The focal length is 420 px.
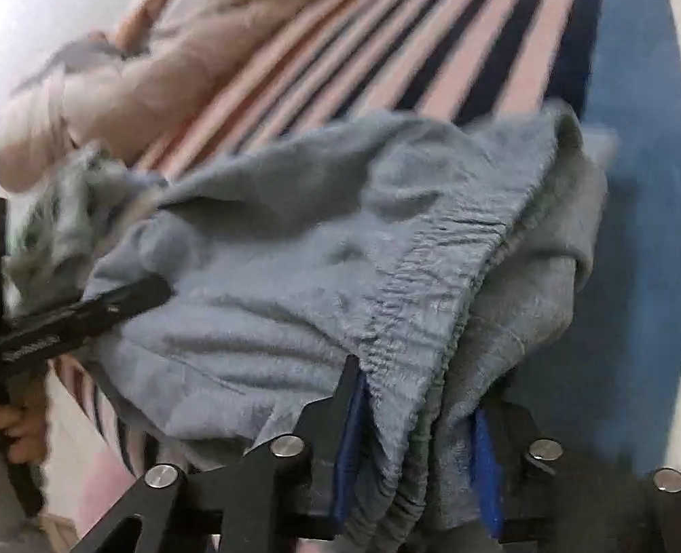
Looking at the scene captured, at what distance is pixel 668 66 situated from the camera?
183mm

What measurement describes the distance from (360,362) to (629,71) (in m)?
0.256

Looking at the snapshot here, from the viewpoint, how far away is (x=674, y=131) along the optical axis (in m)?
0.162

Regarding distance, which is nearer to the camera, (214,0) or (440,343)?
(440,343)

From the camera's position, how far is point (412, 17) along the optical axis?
427mm

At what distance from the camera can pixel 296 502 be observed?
70 mm

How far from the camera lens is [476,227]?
0.114 metres

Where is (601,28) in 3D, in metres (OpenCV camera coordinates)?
(0.198, -0.199, 0.241)

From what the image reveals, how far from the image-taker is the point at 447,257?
4.51 inches

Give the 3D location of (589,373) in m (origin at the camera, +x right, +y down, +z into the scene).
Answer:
(0.093, 0.038, 0.136)

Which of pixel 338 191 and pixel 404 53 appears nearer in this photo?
pixel 338 191

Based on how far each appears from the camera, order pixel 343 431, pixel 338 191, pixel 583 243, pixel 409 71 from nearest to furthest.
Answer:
pixel 343 431
pixel 583 243
pixel 338 191
pixel 409 71

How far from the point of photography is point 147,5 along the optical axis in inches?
27.07

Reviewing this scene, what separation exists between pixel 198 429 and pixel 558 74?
0.305 m

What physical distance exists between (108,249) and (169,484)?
1.197 feet

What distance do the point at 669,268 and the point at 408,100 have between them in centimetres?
24.2

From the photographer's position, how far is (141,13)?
2.264 feet

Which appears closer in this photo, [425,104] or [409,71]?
[425,104]

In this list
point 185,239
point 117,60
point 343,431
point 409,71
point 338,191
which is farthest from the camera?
point 117,60

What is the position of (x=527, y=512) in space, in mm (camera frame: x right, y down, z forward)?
(32, 43, 61)

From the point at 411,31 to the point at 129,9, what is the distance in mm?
713

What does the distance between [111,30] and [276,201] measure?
2.897 ft

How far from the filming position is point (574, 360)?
0.469ft
